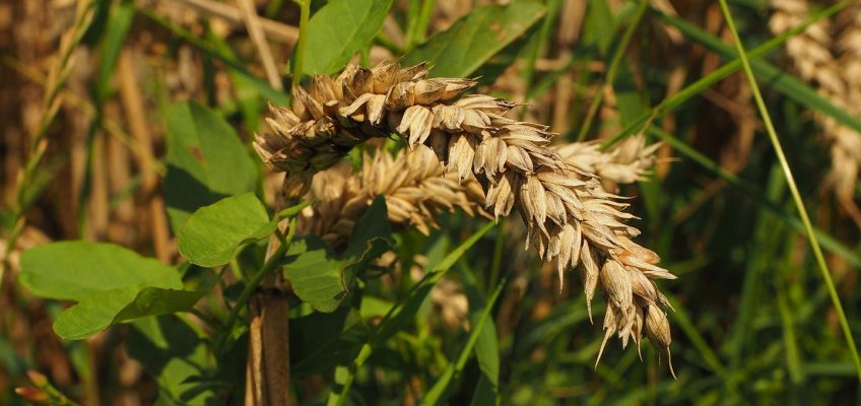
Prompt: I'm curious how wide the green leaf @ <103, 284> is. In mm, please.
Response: The physical width of the green leaf @ <103, 284> comes out to 19 millimeters.

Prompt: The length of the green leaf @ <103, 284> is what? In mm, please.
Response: The maximum extent of the green leaf @ <103, 284> is roughly 38 millimeters.

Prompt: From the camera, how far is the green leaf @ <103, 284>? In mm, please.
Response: The range from the camera to the green leaf @ <103, 284> is 278 millimeters.

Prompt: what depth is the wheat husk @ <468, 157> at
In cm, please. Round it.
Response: The range from the camera to the wheat husk @ <468, 157> is 22 centimeters.

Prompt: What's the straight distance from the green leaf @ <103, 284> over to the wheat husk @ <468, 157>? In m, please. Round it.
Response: The actual distance between the green leaf @ <103, 284> and the wheat husk @ <468, 157> is close to 0.10 meters.

